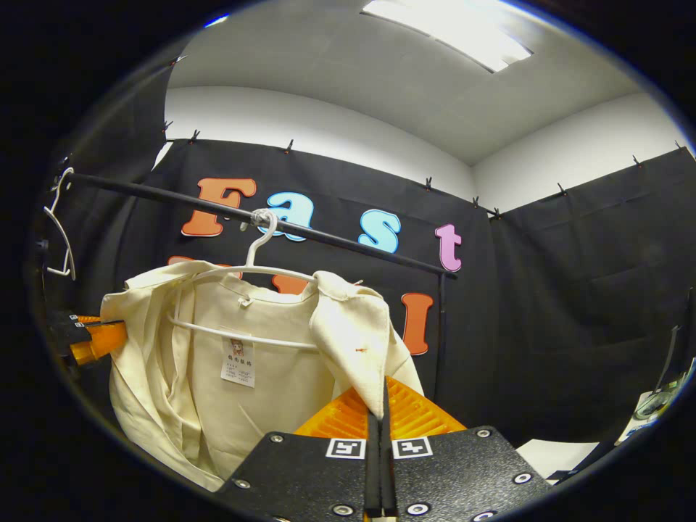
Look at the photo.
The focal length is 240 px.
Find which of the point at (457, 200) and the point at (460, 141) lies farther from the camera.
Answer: The point at (460, 141)
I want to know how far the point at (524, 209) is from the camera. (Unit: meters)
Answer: About 1.141 m
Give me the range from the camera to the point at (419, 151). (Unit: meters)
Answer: About 2.337 m
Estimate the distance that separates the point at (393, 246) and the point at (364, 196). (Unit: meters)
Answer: About 0.308 m
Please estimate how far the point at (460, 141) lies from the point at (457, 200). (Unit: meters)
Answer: About 1.738 m
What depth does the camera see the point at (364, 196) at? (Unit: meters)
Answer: About 1.055 m
